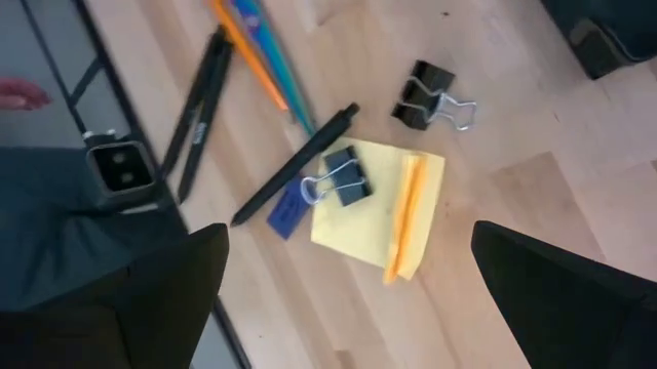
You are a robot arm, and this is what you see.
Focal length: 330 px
Question: How far is the blue eraser in front of your fingers, counting only the gripper's forward direction?
A) 4.5 inches B) 22.3 inches C) 7.7 inches D) 13.1 inches
Answer: A

Question: The gripper must shift which way to line up with the blue eraser, left or right?
A) right B) left
Answer: B

